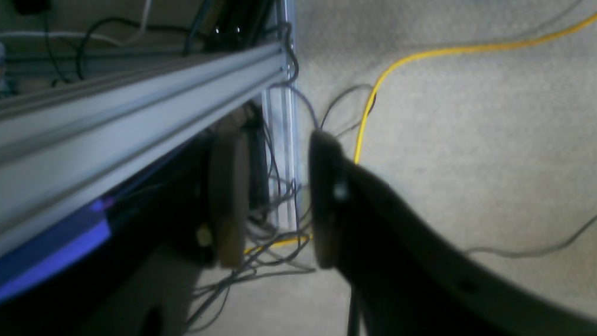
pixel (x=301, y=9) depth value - 59.5 cm.
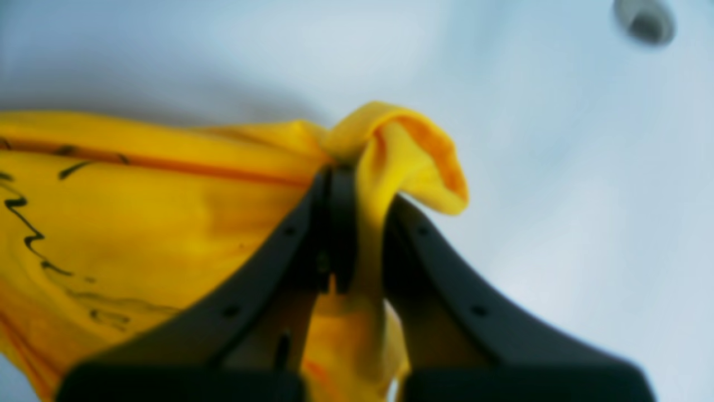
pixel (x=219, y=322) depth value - 5.6 cm.
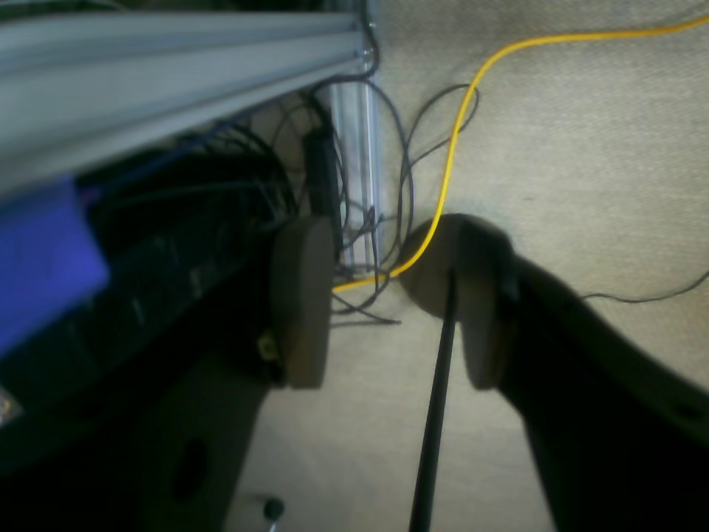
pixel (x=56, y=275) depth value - 17.7 cm.
